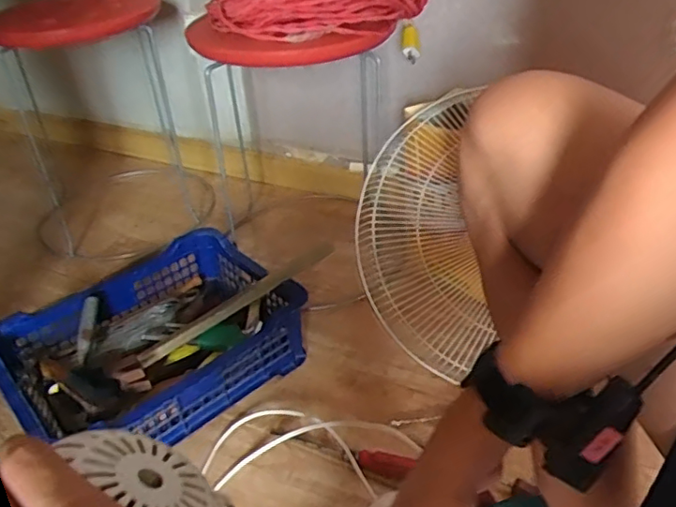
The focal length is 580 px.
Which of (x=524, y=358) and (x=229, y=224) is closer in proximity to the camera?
(x=524, y=358)

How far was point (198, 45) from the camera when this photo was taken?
821mm

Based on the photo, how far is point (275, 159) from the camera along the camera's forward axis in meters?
1.24

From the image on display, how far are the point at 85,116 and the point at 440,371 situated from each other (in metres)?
1.13

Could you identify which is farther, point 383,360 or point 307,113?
point 307,113

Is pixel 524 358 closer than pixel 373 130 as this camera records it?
Yes

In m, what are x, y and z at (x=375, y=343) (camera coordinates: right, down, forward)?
(0.056, 0.134, 0.871)

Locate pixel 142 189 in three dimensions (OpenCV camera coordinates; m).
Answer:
(-0.441, -0.143, 1.302)

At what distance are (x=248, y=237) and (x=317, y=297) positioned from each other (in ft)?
0.79

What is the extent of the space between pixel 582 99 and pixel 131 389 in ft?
1.96

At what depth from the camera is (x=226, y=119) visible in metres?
1.19

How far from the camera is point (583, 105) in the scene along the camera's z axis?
0.40 m

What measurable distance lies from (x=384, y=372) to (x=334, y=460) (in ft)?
0.53

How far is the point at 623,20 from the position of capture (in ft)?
2.72

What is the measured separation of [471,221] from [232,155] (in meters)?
0.88

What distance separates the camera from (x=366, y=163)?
1127mm

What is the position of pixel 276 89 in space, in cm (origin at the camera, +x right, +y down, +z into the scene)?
(-12.3, -32.7, 115.9)

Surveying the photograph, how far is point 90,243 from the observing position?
115.2 cm

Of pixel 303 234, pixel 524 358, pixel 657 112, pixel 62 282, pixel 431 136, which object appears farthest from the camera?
pixel 303 234

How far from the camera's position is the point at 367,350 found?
0.86 metres

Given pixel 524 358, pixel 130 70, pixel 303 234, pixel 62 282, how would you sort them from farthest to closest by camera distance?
1. pixel 130 70
2. pixel 303 234
3. pixel 62 282
4. pixel 524 358

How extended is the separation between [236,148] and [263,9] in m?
0.49

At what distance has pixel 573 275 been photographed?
302 millimetres
